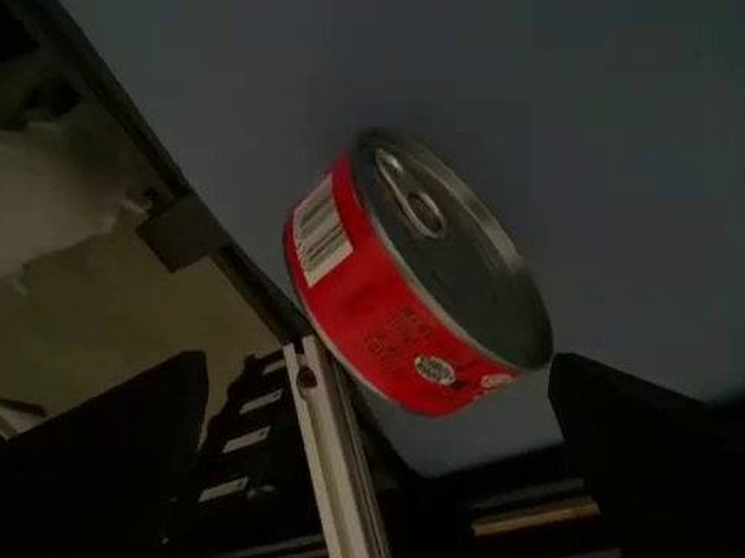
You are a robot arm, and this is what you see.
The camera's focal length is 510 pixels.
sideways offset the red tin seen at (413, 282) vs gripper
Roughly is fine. right 7 millimeters
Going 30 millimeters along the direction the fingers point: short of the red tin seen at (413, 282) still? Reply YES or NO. NO
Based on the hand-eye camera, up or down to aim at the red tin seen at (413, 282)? up
